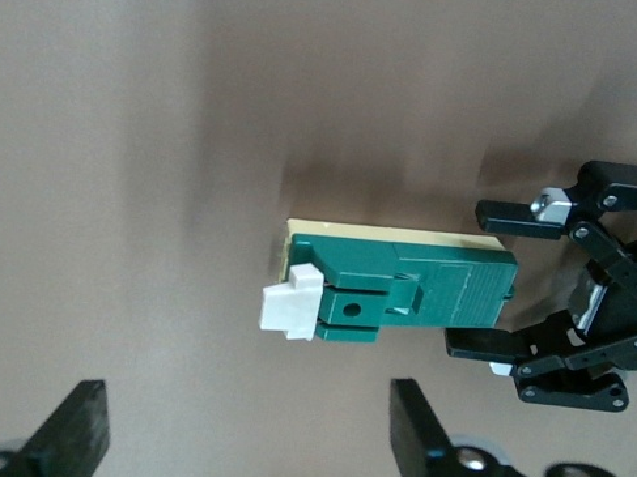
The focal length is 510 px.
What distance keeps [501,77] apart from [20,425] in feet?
1.148

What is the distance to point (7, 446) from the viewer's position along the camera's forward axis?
1.049 ft

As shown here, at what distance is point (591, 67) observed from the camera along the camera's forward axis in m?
0.249

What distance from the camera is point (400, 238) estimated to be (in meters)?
0.271

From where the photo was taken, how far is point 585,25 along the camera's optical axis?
23.8 centimetres

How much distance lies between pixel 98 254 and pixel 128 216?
29mm

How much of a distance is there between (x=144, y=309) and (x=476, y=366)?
8.50 inches

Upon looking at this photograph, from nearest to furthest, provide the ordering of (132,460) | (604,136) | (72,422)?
(72,422) < (604,136) < (132,460)

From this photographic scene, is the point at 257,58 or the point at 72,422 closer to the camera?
the point at 72,422

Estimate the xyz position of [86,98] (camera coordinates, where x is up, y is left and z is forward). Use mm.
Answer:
(64, 106, 221)

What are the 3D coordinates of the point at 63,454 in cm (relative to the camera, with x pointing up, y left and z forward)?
(-5.2, 6.2, 12.0)

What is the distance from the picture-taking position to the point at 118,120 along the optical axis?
22.8 centimetres

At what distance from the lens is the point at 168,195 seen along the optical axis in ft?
0.823

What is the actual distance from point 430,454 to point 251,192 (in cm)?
16.7

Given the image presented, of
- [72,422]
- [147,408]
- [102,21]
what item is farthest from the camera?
[147,408]

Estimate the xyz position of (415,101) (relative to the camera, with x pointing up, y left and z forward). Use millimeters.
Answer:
(66, -46, 245)

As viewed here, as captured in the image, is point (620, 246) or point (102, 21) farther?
point (620, 246)

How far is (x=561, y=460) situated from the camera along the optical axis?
414 mm

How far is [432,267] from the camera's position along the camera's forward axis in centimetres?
26.2

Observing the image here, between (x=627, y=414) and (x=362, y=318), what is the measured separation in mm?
265

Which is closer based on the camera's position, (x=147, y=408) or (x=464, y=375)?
(x=147, y=408)

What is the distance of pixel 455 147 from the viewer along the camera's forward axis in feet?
0.855

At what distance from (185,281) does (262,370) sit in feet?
0.268
